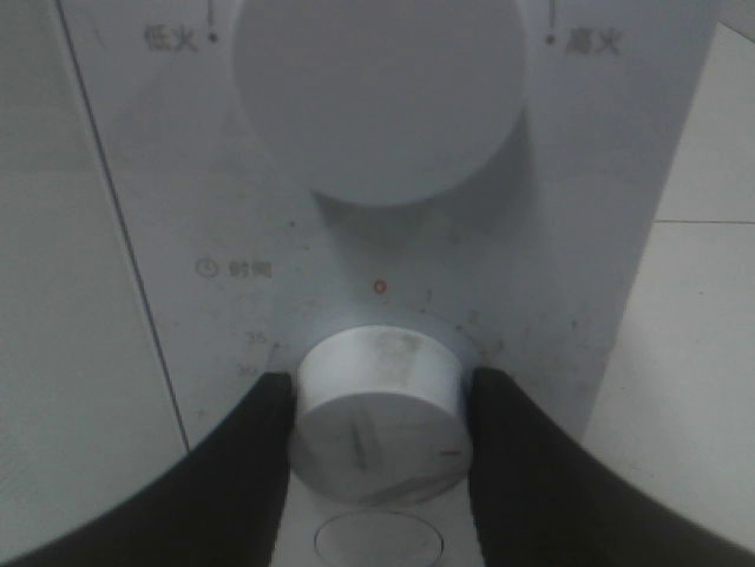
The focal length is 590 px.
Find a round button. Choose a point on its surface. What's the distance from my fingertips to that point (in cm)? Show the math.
Where the fingertips would meet: at (378, 413), depth ≈ 12.0 cm
Round button: at (381, 100), depth ≈ 7.3 cm
Forward = object depth - fingertip depth = 7.3 - 12.0 = -4.7 cm
Right of the fingertips ≈ 0.0 cm
Down from the fingertips ≈ -5.1 cm
Straight-line distance = √(forward² + right² + down²) = √((-4.7)² + 0.0² + (-5.1)²) = 6.9 cm
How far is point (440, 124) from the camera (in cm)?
7.4
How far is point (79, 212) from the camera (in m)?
0.104
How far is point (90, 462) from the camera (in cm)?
14.8
